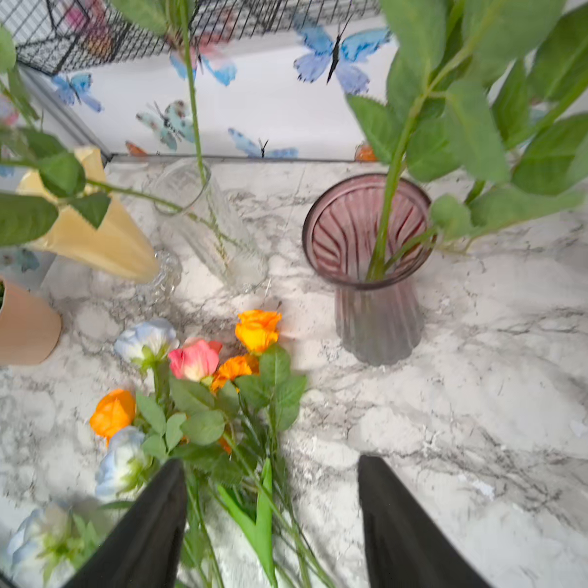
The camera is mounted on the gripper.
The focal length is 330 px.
Is the pink rose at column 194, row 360 or the purple vase at column 341, row 229 located closer to the gripper's fingertips?
Answer:
The purple vase
Hey, if someone wanted to slide the yellow vase at column 116, row 250 so it lines up with the gripper, would they push it right or left in the photo?
Answer:
Right
which direction in depth does the yellow vase at column 116, row 250 travel to get to the purple vase at column 341, row 229: farther from the camera or closer to it?
Answer:
Closer
